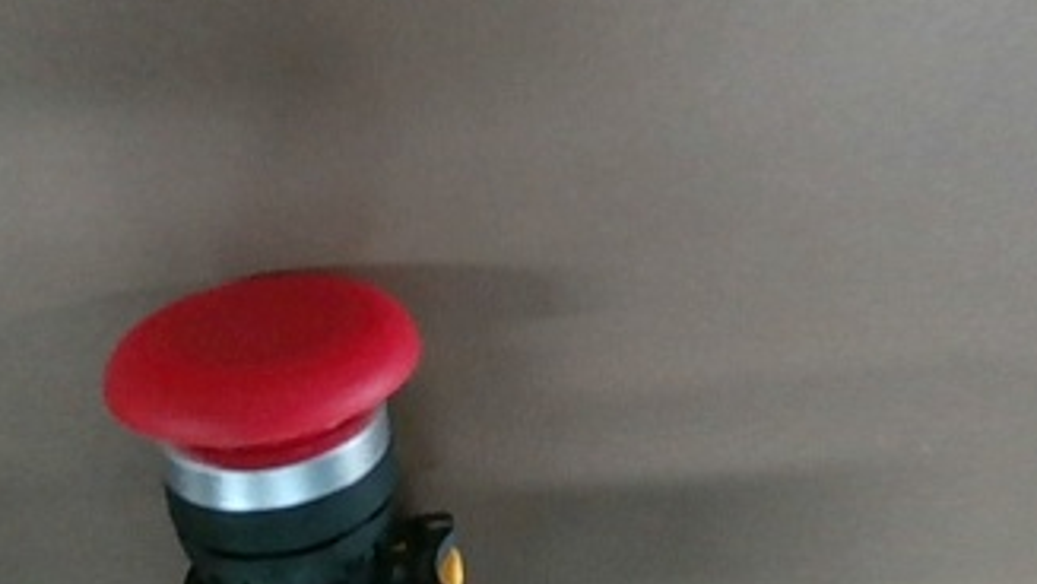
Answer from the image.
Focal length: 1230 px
Q1. Range to the red cap? Tell me briefly.
A1. 14.8 cm.

Q2. Judging by the image, how wide do you think the red cap is? Tell me briefly.
A2. Something like 3.9 cm.

